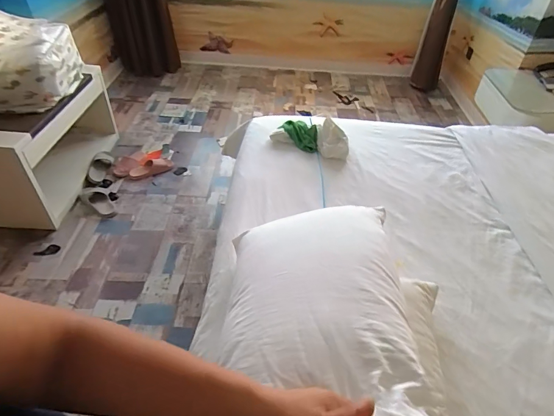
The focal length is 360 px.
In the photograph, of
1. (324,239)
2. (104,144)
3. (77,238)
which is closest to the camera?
(324,239)

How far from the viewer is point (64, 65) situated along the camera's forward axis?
1.57 meters

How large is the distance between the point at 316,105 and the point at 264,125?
3.849ft

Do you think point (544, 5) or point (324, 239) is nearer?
point (324, 239)

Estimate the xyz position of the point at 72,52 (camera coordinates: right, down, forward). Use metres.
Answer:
(-0.888, -0.679, 1.648)

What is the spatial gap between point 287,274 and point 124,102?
212.7 cm

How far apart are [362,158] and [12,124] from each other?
4.555 ft

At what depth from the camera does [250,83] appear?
8.999ft

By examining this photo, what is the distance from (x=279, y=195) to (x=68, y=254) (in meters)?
0.98

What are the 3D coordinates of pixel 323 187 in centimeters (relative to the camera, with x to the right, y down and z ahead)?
(17.4, -7.5, 130.8)

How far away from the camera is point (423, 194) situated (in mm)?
1265

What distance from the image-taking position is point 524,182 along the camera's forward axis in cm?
128.6

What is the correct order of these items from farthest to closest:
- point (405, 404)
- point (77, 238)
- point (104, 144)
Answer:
point (104, 144) → point (77, 238) → point (405, 404)

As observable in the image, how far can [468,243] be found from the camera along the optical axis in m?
1.11

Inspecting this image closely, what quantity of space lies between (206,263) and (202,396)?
4.167ft

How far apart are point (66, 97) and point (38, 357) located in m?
1.59

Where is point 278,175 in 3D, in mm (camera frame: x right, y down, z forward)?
(10, -119, 1347)

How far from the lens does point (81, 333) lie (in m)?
0.36

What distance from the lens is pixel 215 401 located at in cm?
36.8

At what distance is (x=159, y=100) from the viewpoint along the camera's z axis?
244.6 centimetres

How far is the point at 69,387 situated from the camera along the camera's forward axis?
36.1 cm

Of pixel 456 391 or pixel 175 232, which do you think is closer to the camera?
pixel 456 391

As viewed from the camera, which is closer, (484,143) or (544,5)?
(484,143)
